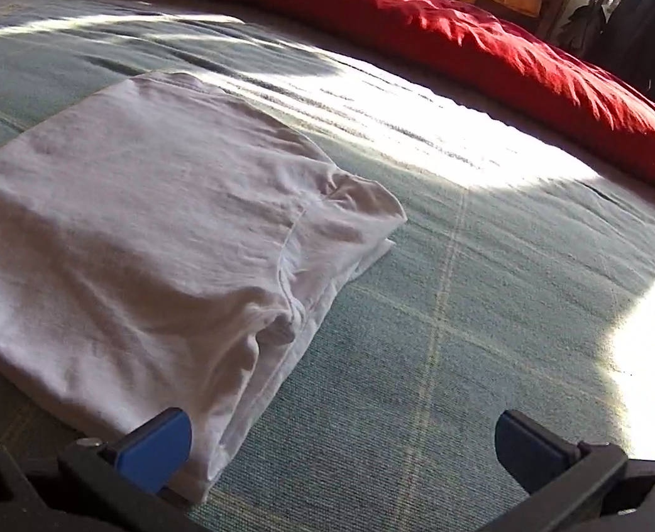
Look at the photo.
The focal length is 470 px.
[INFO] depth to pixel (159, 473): 104 mm
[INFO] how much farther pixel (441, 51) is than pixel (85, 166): 437 mm
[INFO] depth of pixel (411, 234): 323 mm
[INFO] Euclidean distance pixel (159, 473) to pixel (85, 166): 199 mm
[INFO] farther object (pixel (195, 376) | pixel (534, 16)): pixel (534, 16)
